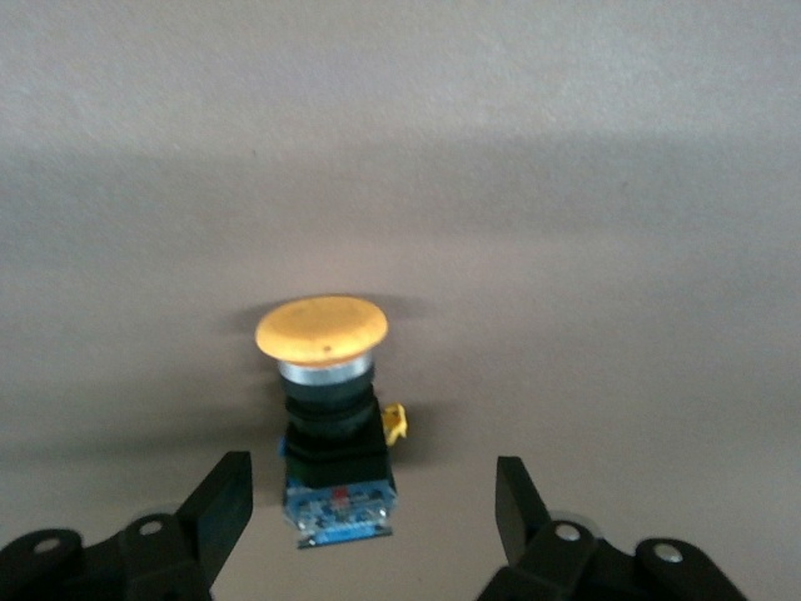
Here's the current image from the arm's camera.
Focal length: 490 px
If the end effector should aim straight at the button at pixel 327,395, what in-plane move is needed?
(A) left by 1.2 centimeters, up by 3.8 centimeters
(B) left by 1.2 centimeters, down by 3.8 centimeters
(A) left by 1.2 centimeters, up by 3.8 centimeters
